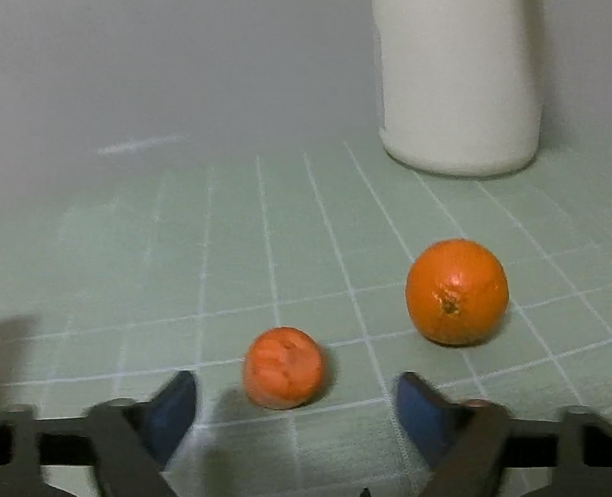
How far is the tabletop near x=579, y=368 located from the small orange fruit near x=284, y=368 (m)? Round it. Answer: 0.12
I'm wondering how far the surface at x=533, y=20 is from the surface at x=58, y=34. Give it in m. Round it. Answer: 0.39
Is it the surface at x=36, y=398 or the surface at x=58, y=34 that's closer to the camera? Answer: surface at x=36, y=398
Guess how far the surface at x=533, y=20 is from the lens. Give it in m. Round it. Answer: 0.26
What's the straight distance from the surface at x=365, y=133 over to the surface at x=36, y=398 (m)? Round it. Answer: 0.35
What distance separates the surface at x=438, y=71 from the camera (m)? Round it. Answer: 0.28
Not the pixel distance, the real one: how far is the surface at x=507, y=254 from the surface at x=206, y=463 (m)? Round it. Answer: 0.19
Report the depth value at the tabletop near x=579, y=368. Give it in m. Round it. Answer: 0.17
